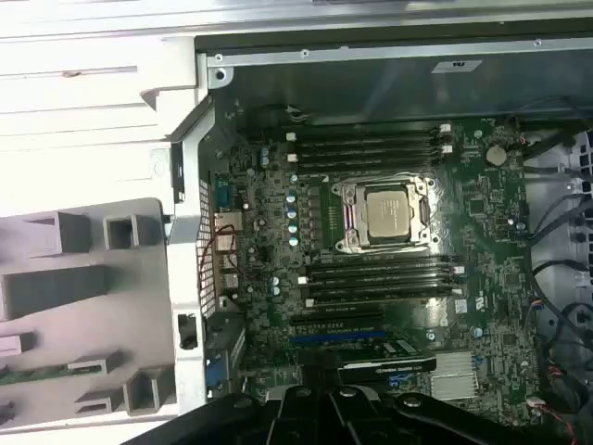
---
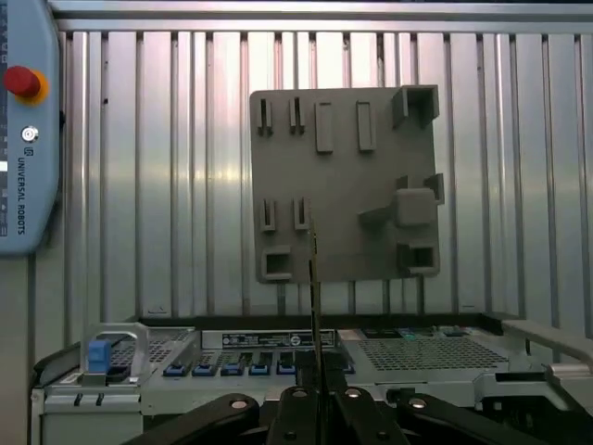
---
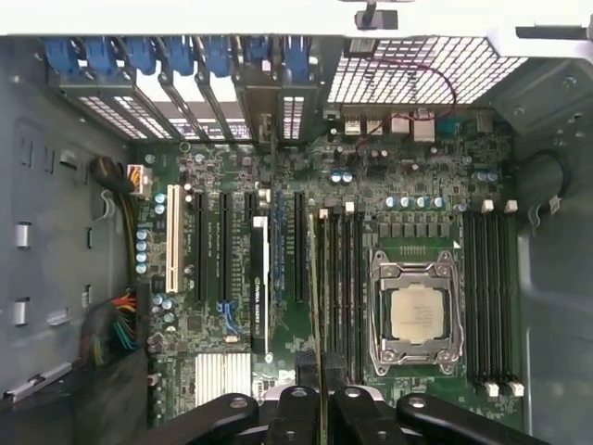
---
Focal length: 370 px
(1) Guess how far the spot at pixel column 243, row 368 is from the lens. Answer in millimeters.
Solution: 291 mm
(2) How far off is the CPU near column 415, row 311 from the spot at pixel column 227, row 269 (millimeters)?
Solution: 157 mm
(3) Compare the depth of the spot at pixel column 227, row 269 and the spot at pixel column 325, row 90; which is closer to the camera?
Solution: the spot at pixel column 325, row 90
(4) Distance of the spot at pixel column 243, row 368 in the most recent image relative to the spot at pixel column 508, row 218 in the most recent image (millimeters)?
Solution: 252 mm
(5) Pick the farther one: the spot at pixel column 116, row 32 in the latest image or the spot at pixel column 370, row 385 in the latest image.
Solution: the spot at pixel column 370, row 385 in the latest image
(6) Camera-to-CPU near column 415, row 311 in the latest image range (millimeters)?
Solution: 299 mm
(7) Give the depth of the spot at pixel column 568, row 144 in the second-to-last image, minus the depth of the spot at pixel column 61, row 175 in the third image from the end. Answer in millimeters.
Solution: 57 mm
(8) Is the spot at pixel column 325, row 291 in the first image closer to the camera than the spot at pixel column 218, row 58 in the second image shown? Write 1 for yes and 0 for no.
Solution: 1
